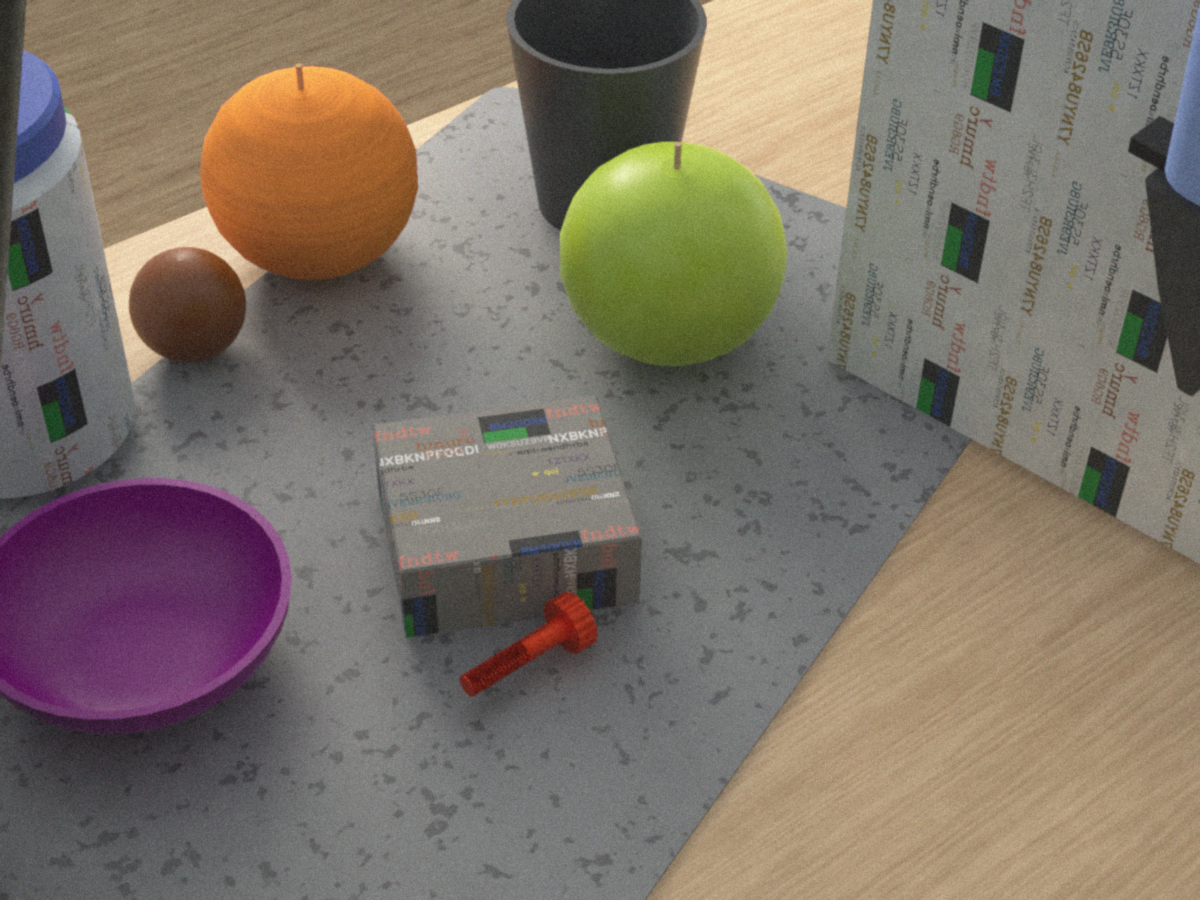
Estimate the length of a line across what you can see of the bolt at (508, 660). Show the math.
Physical size ≈ 4.8 cm
Edge pixels: (463, 689), (589, 610)
Size in pixels = √((589 − 463)² + (689 − 610)²) = 149 px
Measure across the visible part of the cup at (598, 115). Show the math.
Physical size ≈ 6.4 cm
Edge pixels: (523, 115), (687, 115)
Size in pixels = 687 − 523 = 164 px
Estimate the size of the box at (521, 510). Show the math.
Physical size ≈ 7.9 cm
Edge pixels: (386, 531), (627, 495)
Size in pixels = √((627 − 386)² + (531 − 495)²) = 244 px
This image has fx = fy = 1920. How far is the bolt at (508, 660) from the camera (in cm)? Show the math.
Depth = focal length × physical size ÷ size in pixels = 1920 × 4.8 ÷ 149 = 61.9 cm
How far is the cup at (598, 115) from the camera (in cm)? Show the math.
Depth = focal length × physical size ÷ size in pixels = 1920 × 6.4 ÷ 164 = 74.9 cm
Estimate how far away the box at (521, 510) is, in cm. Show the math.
Depth = focal length × physical size ÷ size in pixels = 1920 × 7.9 ÷ 244 = 62.2 cm
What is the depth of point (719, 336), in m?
0.687
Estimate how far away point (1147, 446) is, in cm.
64.0
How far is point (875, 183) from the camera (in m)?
0.661
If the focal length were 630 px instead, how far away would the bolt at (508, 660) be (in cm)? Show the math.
Depth = focal length × physical size ÷ size in pixels = 630 × 4.8 ÷ 149 = 20.3 cm
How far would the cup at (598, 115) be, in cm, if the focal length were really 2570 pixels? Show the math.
Depth = focal length × physical size ÷ size in pixels = 2570 × 6.4 ÷ 164 = 100.3 cm
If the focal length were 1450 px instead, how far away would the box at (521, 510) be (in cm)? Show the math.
Depth = focal length × physical size ÷ size in pixels = 1450 × 7.9 ÷ 244 = 46.9 cm
